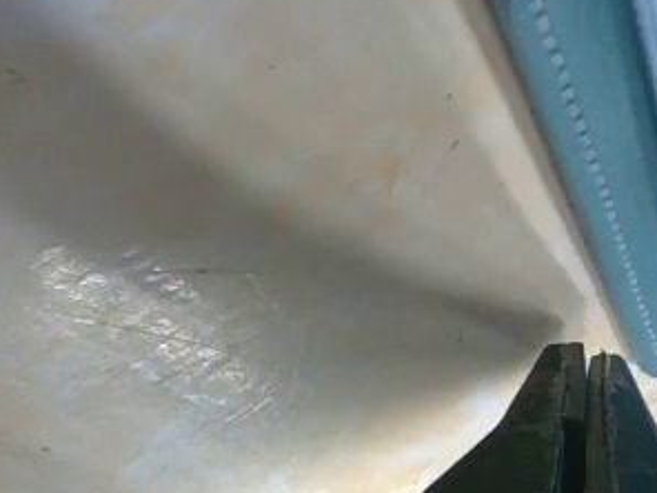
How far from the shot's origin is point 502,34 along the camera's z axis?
98 millimetres

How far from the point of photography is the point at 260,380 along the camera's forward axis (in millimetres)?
123

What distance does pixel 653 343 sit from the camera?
150mm

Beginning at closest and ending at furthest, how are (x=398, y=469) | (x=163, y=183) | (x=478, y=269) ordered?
(x=163, y=183), (x=478, y=269), (x=398, y=469)

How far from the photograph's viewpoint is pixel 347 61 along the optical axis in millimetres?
93

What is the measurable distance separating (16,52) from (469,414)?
0.308 ft

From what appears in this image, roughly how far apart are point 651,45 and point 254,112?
4.0cm

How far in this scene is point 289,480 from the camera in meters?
0.143

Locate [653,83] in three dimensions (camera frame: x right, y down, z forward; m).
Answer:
(0.035, -0.018, 0.101)

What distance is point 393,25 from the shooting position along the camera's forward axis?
0.092 m

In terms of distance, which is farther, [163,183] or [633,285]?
[633,285]

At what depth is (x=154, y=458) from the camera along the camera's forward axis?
12.5 centimetres

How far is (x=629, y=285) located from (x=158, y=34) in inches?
3.15

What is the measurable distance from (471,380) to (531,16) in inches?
2.65

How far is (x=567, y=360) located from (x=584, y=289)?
0.54 inches

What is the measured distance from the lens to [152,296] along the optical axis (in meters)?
0.105

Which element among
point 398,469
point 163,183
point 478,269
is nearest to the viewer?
point 163,183

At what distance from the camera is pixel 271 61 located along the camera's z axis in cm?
9.0

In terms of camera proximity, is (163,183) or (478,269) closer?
(163,183)

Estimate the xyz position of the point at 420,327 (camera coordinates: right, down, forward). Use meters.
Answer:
(0.012, 0.011, 0.129)

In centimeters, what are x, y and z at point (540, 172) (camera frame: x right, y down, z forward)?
(2.6, -0.9, 11.7)

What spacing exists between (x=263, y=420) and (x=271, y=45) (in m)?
0.057

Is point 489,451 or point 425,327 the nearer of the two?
point 489,451
